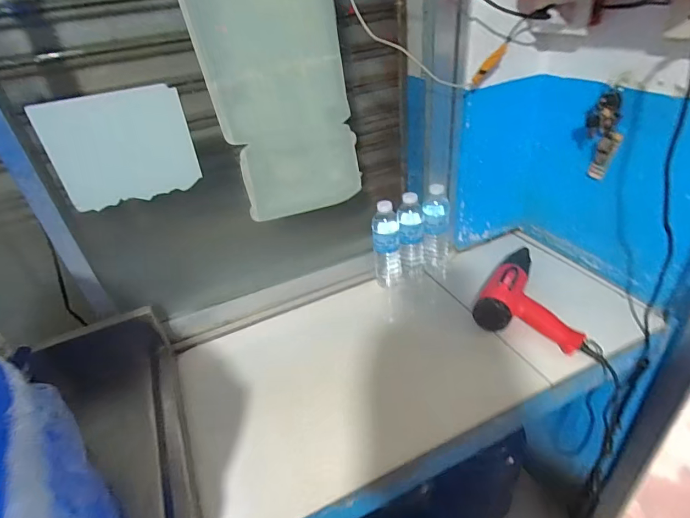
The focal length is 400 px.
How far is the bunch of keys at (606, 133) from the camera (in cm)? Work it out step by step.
Endpoints: (602, 93), (603, 178)
Actual size ≈ 16.1 cm
Size in pixels = √((603 − 602)² + (178 − 93)²) = 85 px
Distance from the camera = focal length × actual size / size in pixels = 400 × 16.1 / 85 = 75.8 cm
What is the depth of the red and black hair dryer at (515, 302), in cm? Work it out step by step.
Endpoints: (505, 257), (570, 355)
Actual size ≈ 23.4 cm
Size in pixels = √((570 − 505)² + (355 − 257)²) = 118 px
Distance from the camera = focal length × actual size / size in pixels = 400 × 23.4 / 118 = 79.3 cm
